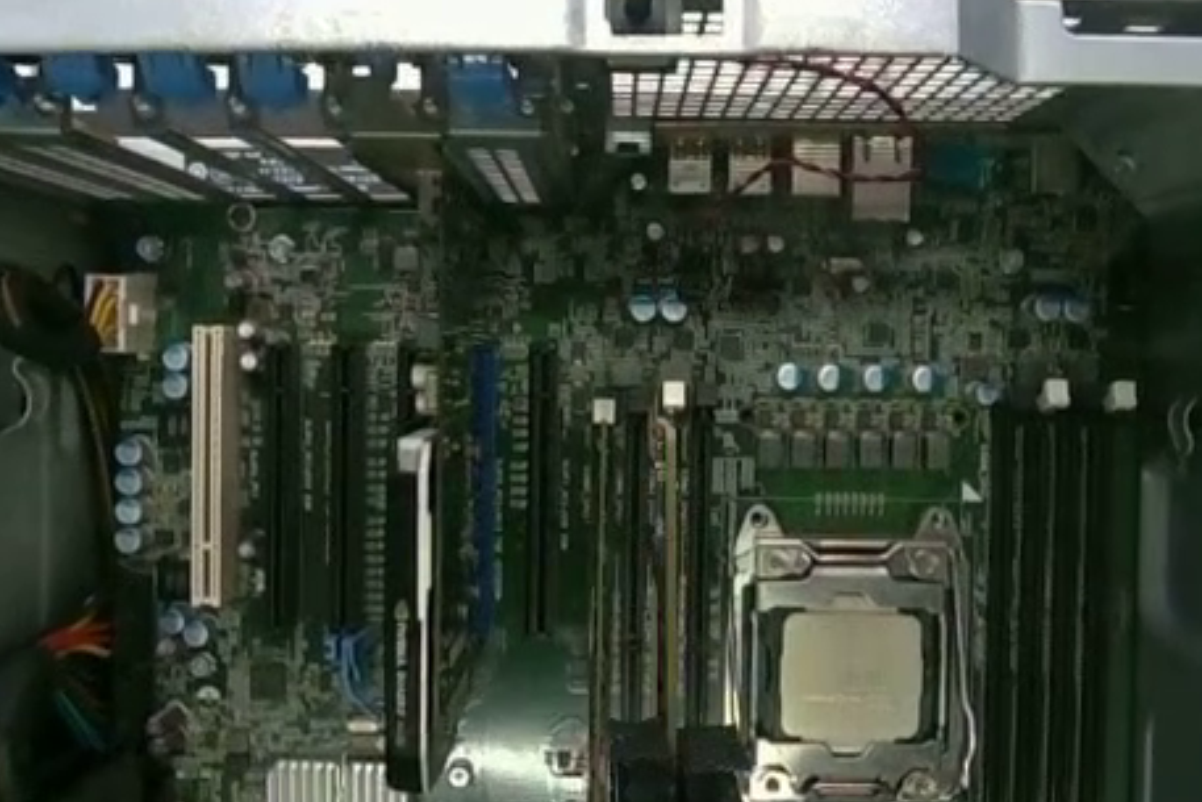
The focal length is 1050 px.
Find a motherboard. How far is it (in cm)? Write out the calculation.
Pixel: (748, 440)
Opposite edges: (140, 568), (1127, 472)
Size in the image = sqrt((1127 - 140)^2 + (568 - 472)^2) = 992 px
True size ≈ 31.2 cm
Depth = focal length * true size / size in the image = 1050 * 31.2 / 992 = 33.0 cm
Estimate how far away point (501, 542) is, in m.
0.33
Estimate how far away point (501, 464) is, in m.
0.33
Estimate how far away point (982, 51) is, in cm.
18.1
